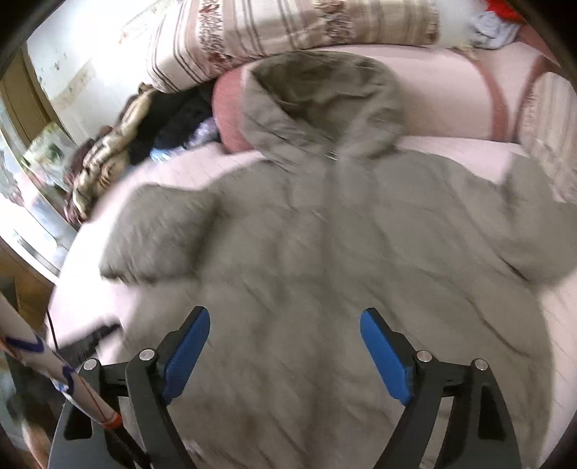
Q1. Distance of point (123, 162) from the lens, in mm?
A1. around 565 millimeters

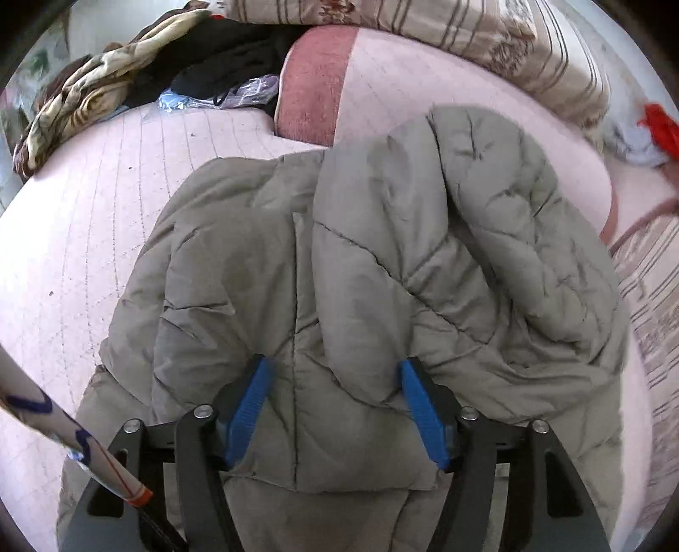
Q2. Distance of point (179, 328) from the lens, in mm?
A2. around 95 millimeters

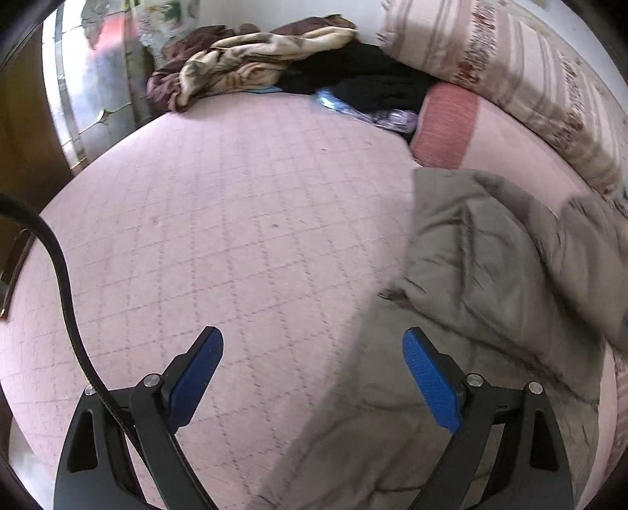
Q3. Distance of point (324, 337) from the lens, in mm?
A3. around 197 millimeters

